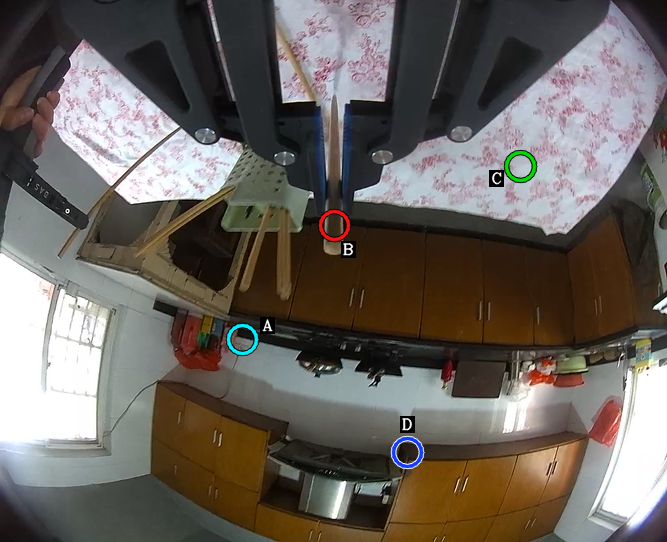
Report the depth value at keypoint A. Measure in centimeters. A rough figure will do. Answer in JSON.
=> {"estimate_cm": 207}
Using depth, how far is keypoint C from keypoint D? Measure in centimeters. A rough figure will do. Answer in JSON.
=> {"estimate_cm": 175}
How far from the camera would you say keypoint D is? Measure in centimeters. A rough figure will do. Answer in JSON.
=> {"estimate_cm": 134}
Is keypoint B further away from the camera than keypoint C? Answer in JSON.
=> {"estimate": false}
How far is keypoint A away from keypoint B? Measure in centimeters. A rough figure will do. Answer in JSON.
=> {"estimate_cm": 221}
